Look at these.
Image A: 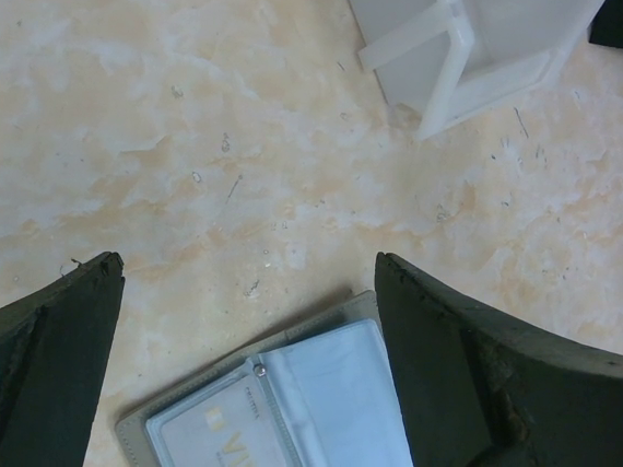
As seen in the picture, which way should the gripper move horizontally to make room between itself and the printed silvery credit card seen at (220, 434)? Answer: right
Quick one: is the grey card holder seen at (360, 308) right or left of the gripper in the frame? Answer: right
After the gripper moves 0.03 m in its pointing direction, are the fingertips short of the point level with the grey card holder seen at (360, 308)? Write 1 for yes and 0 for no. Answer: 1
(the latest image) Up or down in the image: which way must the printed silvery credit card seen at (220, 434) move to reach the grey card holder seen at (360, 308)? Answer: up
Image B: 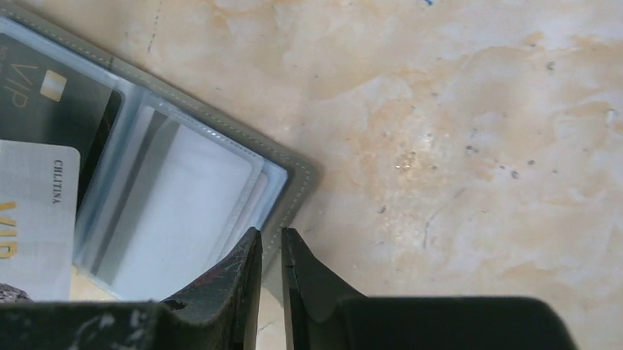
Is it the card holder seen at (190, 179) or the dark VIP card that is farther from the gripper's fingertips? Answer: dark VIP card
